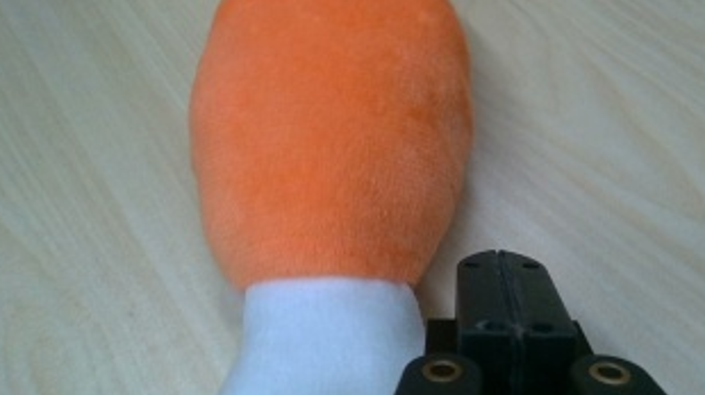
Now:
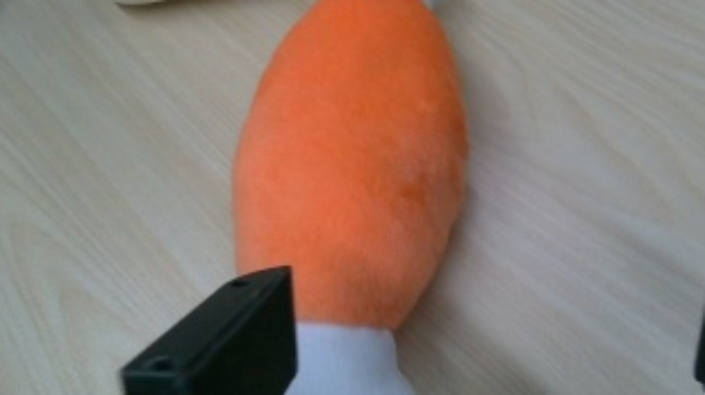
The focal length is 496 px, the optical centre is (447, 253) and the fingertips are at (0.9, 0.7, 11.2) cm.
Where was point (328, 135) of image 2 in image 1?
[313, 49]
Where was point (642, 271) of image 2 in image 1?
[668, 273]
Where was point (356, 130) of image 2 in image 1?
[347, 42]
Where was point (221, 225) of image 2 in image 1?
[180, 174]
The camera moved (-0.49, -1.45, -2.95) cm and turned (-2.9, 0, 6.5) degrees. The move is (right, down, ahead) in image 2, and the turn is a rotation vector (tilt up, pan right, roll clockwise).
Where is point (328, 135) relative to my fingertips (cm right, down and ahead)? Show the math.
Match in image 1: (313, 49)
Lens distortion: small
With the camera's turn undone = (313, 49) rotated by (2.9, 0, -6.5) degrees = (286, 36)
Disparity in y = 36 - 135 = -99 px
Pixels from centre = 36 - 253 = -217 px
Depth = (focal length × move down - pixels from centre × move ahead) / disparity = (496 × (-1.45) - (-217) × (-2.95)) / (-99) = (-719.2 - 640.15) / (-99) = -1359.35 / (-99) = 13.7 cm
Right of the camera = (x - centre x) × depth / focal length = (328 - 447) × 13.7 / 496 = -3.3 cm
Down from the camera = (y - centre y) × depth / focal length = (135 - 253) × 13.7 / 496 = -3.3 cm
From the fingertips = (right, down, depth) - fingertips = (-3.3, -3.3, 13.7) - (0.9, 0.7, 11.2) = (-4.2, -4.0, 2.5) cm
Would closing now pinch that exact spot? no
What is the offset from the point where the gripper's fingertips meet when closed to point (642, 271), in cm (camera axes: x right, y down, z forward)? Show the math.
Match in image 1: (668, 273)
Lens distortion: small
With the camera's turn undone = (668, 273) rotated by (2.9, 0, -6.5) degrees = (668, 223)
Disparity in y = 223 - 271 = -48 px
Pixels from centre = 223 - 253 = -30 px
Depth = (focal length × move down - pixels from centre × move ahead) / disparity = (496 × (-1.45) - (-30) × (-2.95)) / (-48) = (-719.2 - 88.5) / (-48) = -807.7 / (-48) = 16.8 cm
Right of the camera = (x - centre x) × depth / focal length = (642 - 447) × 16.8 / 496 = 6.6 cm
Down from the camera = (y - centre y) × depth / focal length = (271 - 253) × 16.8 / 496 = 0.6 cm
From the fingertips = (right, down, depth) - fingertips = (6.6, 0.6, 16.8) - (0.9, 0.7, 11.2) = (5.7, -0.1, 5.6) cm
Would closing now pinch that exact spot? no
